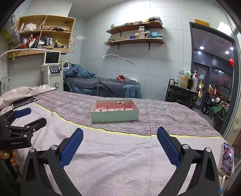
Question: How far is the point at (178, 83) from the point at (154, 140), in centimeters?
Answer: 86.7 centimeters.

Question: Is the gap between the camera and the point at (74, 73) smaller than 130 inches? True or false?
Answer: True.

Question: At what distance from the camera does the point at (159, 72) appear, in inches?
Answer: 53.2 inches.

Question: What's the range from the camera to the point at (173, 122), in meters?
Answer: 0.367 meters.

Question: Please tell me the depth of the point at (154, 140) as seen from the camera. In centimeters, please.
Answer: 25.1 centimeters.

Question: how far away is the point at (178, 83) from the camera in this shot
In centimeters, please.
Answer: 86.1 centimeters.

